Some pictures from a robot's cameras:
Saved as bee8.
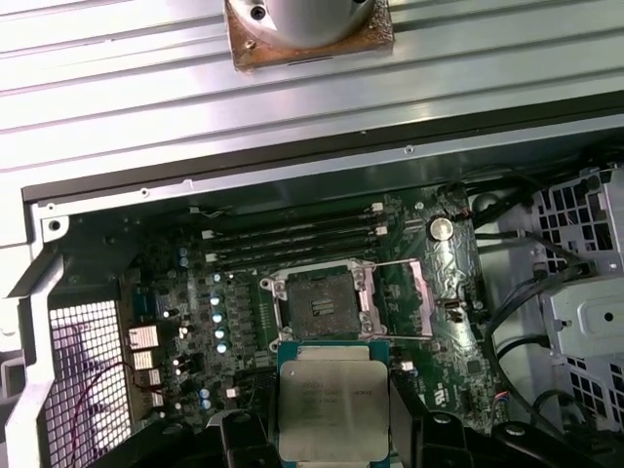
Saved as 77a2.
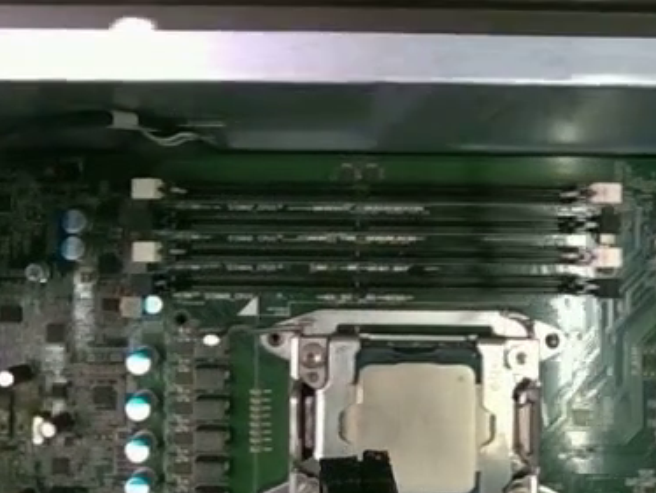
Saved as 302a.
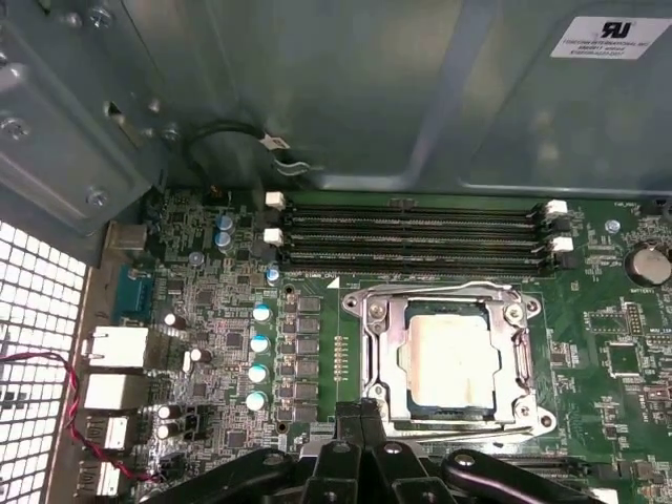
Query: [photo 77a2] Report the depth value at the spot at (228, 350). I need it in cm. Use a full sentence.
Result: Relative to the camera, the spot at (228, 350) sits at a depth of 23.7 cm.
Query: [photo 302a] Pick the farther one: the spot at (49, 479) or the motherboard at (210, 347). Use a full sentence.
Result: Checking the spot at (49, 479) against the motherboard at (210, 347), the farther from the camera turns out to be the motherboard at (210, 347).
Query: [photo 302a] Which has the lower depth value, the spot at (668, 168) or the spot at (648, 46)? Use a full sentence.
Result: In the comparison between the spot at (668, 168) and the spot at (648, 46), the closer to the camera is the spot at (648, 46).
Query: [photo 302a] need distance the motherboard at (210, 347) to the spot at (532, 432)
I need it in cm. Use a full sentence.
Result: The direct distance between the motherboard at (210, 347) and the spot at (532, 432) works out to 16.0 cm.
